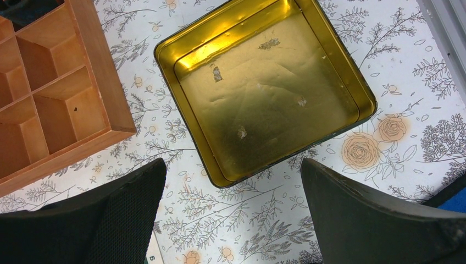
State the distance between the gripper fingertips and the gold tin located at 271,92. Estimated at 15.0cm.
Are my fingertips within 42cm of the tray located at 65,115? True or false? True.
